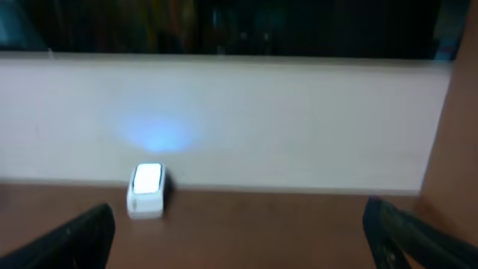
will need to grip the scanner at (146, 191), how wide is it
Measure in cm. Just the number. 8.8
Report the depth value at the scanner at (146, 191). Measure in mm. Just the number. 600
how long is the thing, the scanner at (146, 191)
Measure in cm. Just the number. 14.7
